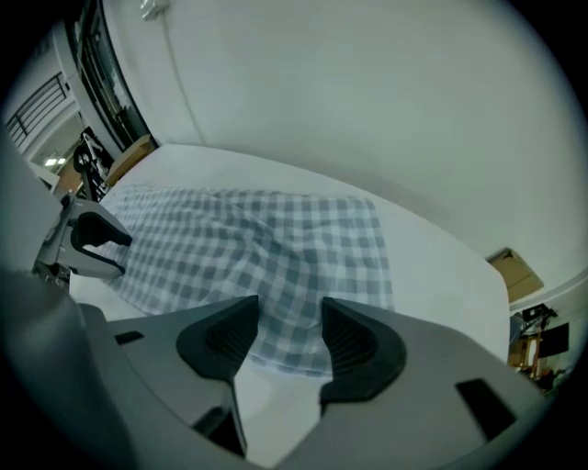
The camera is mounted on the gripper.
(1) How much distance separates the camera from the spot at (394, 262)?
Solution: Close to 11.9cm.
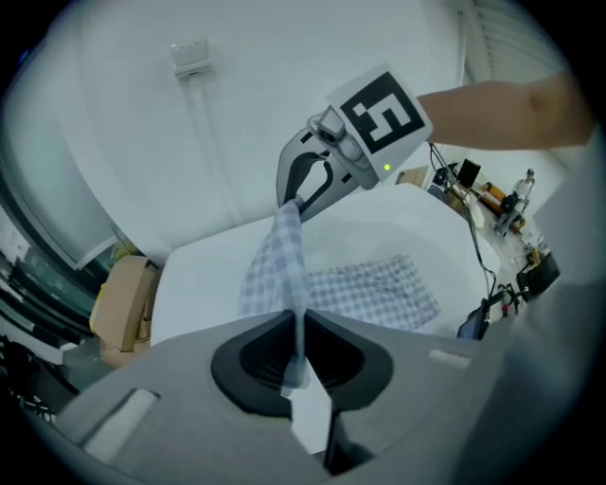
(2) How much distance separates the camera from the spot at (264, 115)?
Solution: Close to 31.9cm.
